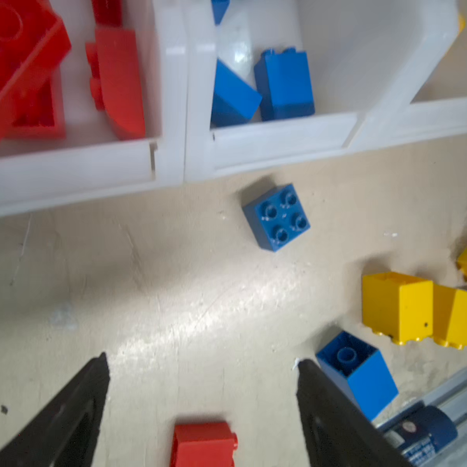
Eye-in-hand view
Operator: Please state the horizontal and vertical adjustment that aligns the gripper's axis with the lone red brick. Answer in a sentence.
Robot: Aligning the claw with the lone red brick in the tool frame takes 0.1 centimeters right and 10.4 centimeters down.
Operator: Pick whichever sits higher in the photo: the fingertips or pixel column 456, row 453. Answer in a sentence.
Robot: In the photo, the fingertips appear higher than pixel column 456, row 453.
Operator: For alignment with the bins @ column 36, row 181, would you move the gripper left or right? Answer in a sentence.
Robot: With respect to the fingers, the bins are located on the left.
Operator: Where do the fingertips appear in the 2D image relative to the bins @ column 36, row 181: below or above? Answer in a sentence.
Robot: The fingertips appear below the bins @ column 36, row 181 in the 2D image.
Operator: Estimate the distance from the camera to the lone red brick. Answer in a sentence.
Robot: From where the picture was taken, the lone red brick is about 16.8 centimeters away.
